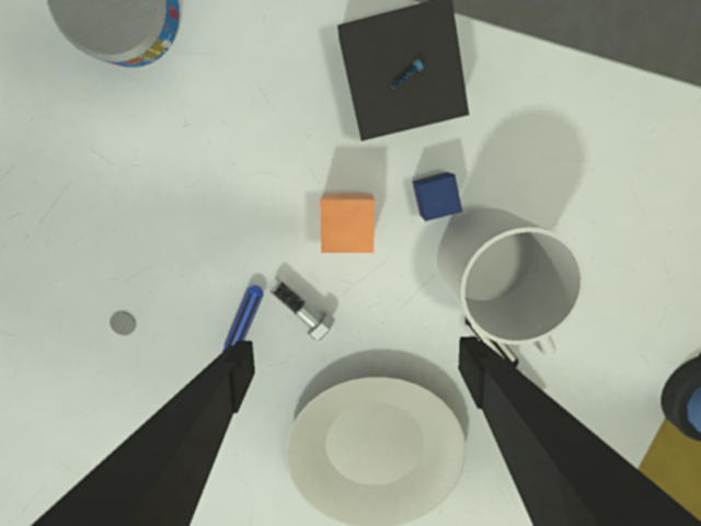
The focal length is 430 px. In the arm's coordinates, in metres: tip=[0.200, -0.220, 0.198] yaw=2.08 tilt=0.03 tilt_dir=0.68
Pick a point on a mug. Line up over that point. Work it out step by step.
Mug: pixel (510, 276)
Spot straight below the gripper: (352, 239)
Offset right in the image ~ 0.143 m
Offset up in the image ~ -0.047 m
Image right, in the arm's axes = (cos(yaw), sin(yaw)) = (cos(2.08), sin(2.08)) = (-0.487, 0.873)
Image up, in the arm's axes = (-sin(yaw), cos(yaw)) = (-0.873, -0.487)
Move = offset right * image right + offset up * image up = 0.143 * (-0.487, 0.873) + (-0.047) * (-0.873, -0.487) = (-0.029, 0.148) m
Goal = tip + move = (0.200, -0.220) + (-0.029, 0.148) = (0.171, -0.072) m
Distance to move = sqrt((-0.029)**2 + 0.148**2) = 0.151 m
Lined up already (within 0.02 m)? 0.151 >= 0.02, so no
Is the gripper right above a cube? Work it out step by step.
Cube: pixel (437, 196)
Spot straight below the gripper: (352, 239)
Offset right in the image ~ 0.069 m
Offset up in the image ~ 0.031 m
Image right, in the arm's axes = (cos(yaw), sin(yaw)) = (cos(2.08), sin(2.08)) = (-0.487, 0.873)
Image up, in the arm's axes = (-sin(yaw), cos(yaw)) = (-0.873, -0.487)
Move = offset right * image right + offset up * image up = 0.069 * (-0.487, 0.873) + 0.031 * (-0.873, -0.487) = (-0.061, 0.045) m
Goal = tip + move = (0.200, -0.220) + (-0.061, 0.045) = (0.139, -0.175) m
Distance to move = sqrt((-0.061)**2 + 0.045**2) = 0.076 m
Lined up (within 0.02 m)? 0.076 >= 0.02, so no
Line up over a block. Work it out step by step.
Block: pixel (347, 223)
Spot straight below the gripper: (352, 239)
Offset right in the image ~ -0.004 m
Offset up in the image ~ 0.014 m
Image right, in the arm's axes = (cos(yaw), sin(yaw)) = (cos(2.08), sin(2.08)) = (-0.487, 0.873)
Image up, in the arm's axes = (-sin(yaw), cos(yaw)) = (-0.873, -0.487)
Move = offset right * image right + offset up * image up = -0.004 * (-0.487, 0.873) + 0.014 * (-0.873, -0.487) = (-0.010, -0.010) m
Goal = tip + move = (0.200, -0.220) + (-0.010, -0.010) = (0.190, -0.230) m
Distance to move = sqrt((-0.010)**2 + (-0.010)**2) = 0.014 m
Lined up already (within 0.02 m)? 0.014 < 0.02, so yes
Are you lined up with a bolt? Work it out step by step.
Bolt: pixel (303, 311)
Spot straight below the gripper: (352, 239)
Offset right in the image ~ -0.045 m
Offset up in the image ~ -0.070 m
Image right, in the arm's axes = (cos(yaw), sin(yaw)) = (cos(2.08), sin(2.08)) = (-0.487, 0.873)
Image up, in the arm's axes = (-sin(yaw), cos(yaw)) = (-0.873, -0.487)
Move = offset right * image right + offset up * image up = -0.045 * (-0.487, 0.873) + (-0.070) * (-0.873, -0.487) = (0.083, -0.005) m
Goal = tip + move = (0.200, -0.220) + (0.083, -0.005) = (0.283, -0.225) m
Distance to move = sqrt(0.083**2 + (-0.005)**2) = 0.083 m
Lined up (within 0.02 m)? 0.083 >= 0.02, so no
